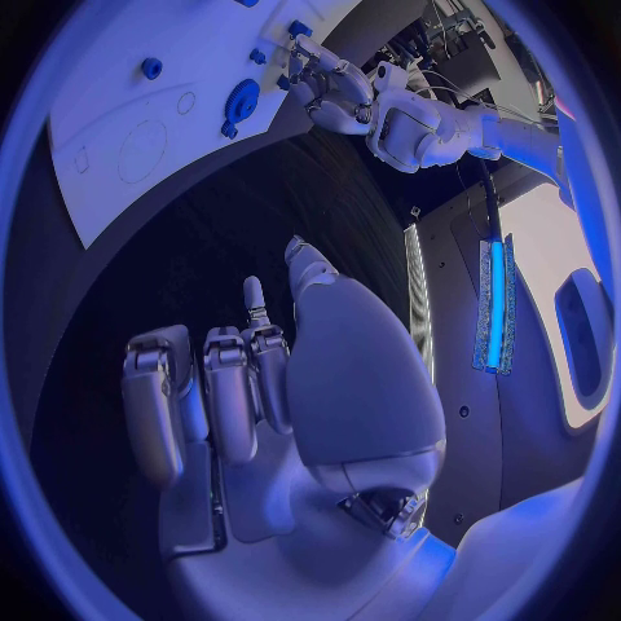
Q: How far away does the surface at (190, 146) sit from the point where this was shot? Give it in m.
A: about 0.170 metres
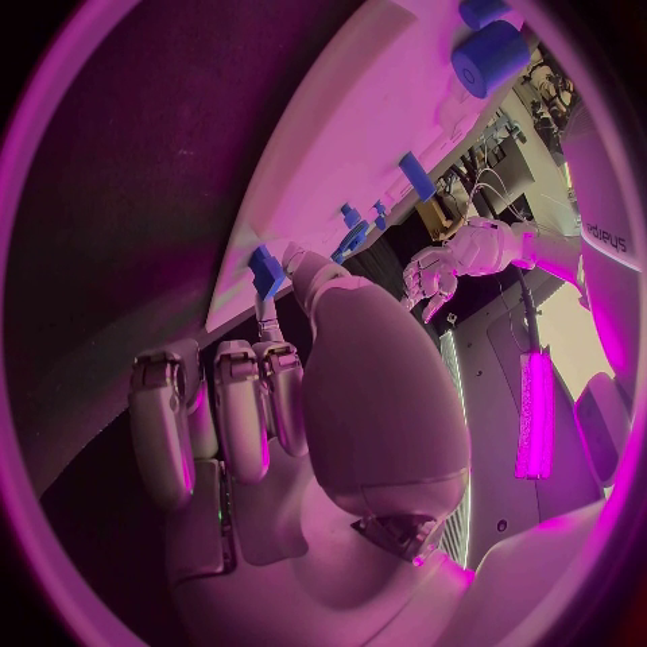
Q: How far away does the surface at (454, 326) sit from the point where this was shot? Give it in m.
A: about 2.672 metres
